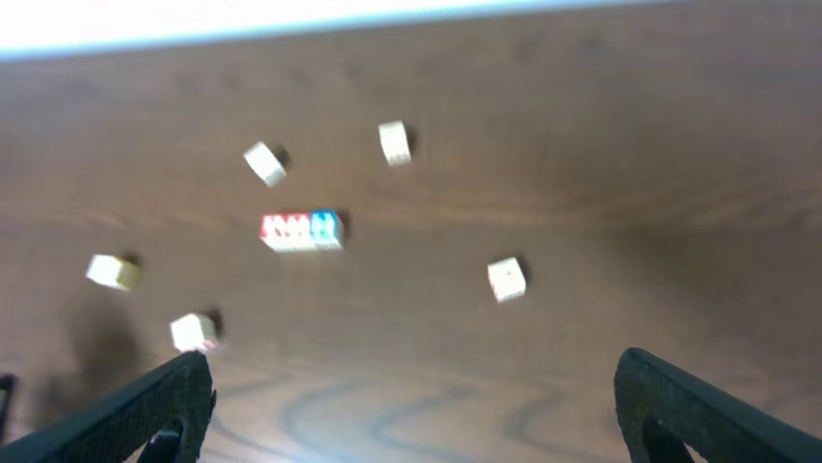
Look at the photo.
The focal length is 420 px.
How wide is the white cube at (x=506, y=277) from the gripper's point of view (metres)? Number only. 0.035
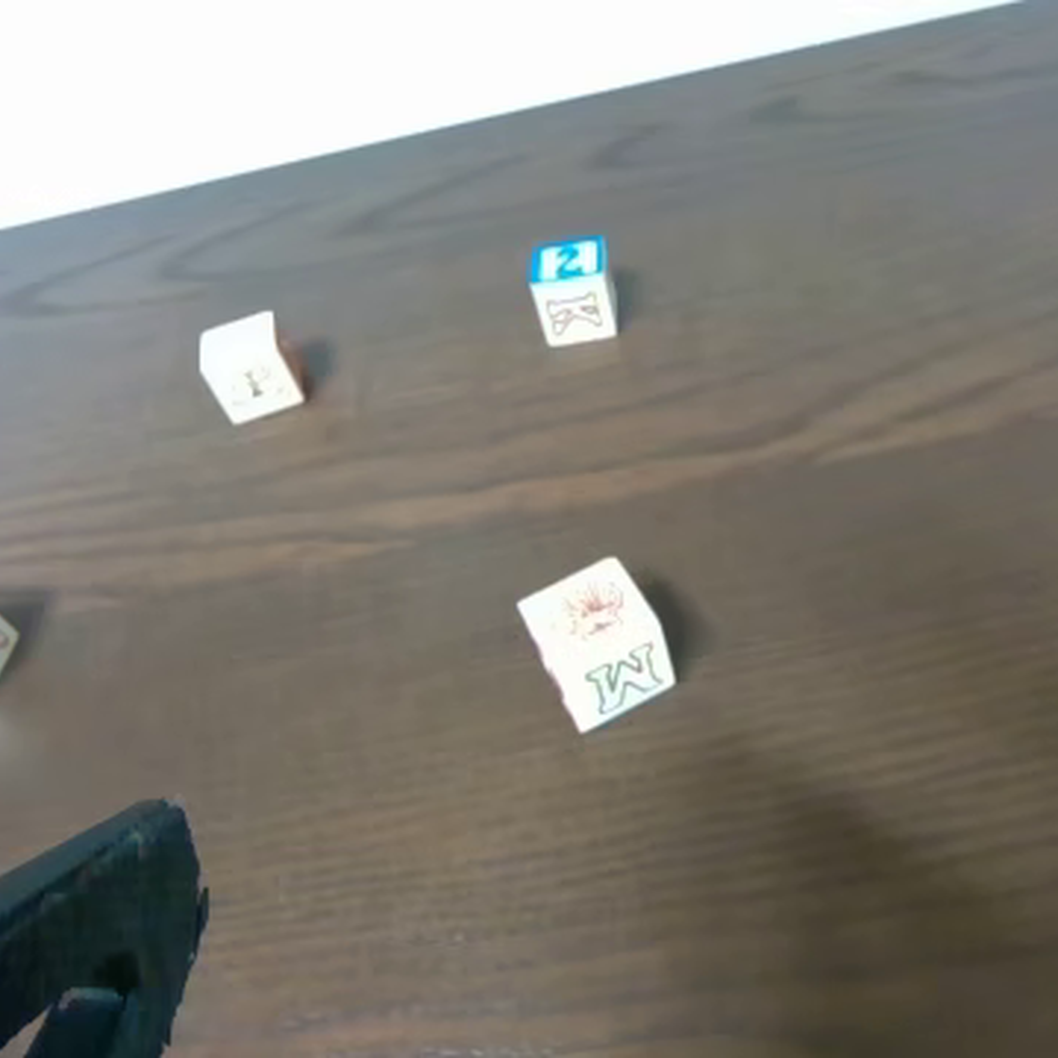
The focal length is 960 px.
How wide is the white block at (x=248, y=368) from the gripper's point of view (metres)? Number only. 0.034
